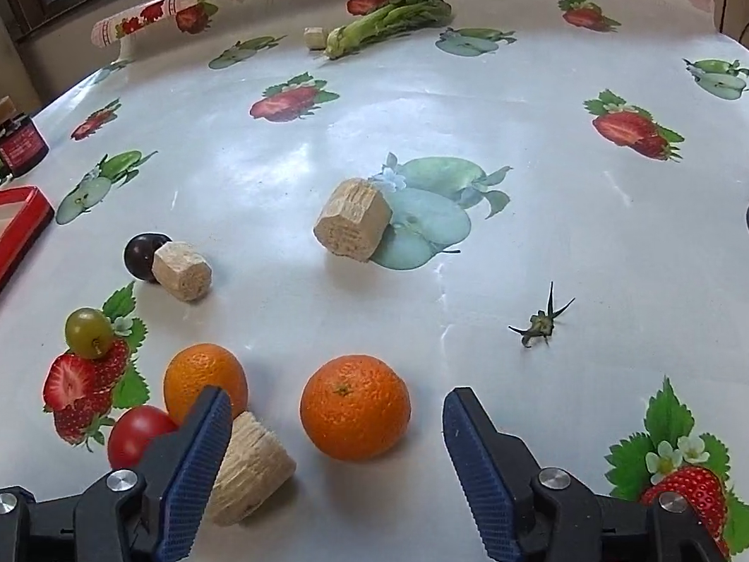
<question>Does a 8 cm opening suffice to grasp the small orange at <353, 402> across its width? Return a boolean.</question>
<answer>True</answer>
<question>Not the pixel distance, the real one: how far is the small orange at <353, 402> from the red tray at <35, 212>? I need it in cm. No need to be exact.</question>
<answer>30 cm.</answer>
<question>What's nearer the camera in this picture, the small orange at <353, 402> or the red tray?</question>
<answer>The small orange.</answer>
